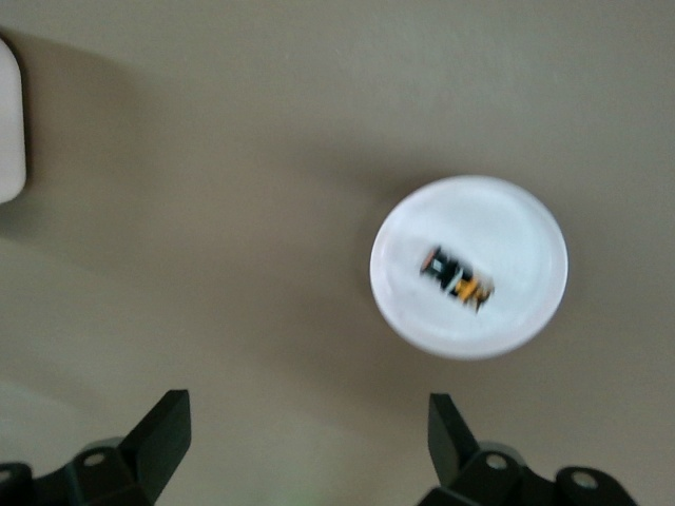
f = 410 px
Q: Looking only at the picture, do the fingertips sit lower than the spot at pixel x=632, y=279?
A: yes
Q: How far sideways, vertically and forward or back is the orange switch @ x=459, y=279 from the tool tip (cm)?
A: right 13 centimeters / up 1 centimeter / forward 22 centimeters
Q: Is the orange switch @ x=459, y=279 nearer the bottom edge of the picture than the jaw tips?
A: no
